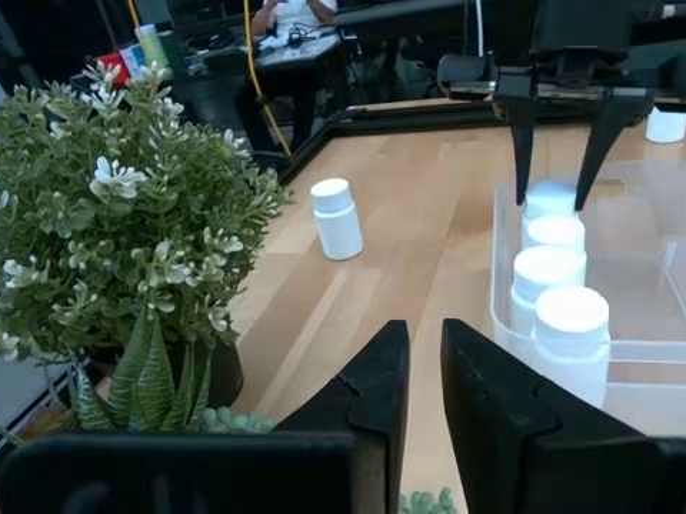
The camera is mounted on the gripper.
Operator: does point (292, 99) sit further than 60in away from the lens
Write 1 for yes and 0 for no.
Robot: 1
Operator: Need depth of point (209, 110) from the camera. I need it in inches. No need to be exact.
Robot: About 104in.
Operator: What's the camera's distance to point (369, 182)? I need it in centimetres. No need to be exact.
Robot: About 62cm.
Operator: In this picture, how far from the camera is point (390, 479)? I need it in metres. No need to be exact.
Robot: About 0.07m.
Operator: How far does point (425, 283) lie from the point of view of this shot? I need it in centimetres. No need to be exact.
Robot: About 41cm.
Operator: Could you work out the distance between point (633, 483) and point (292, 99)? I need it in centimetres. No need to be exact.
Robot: About 254cm.
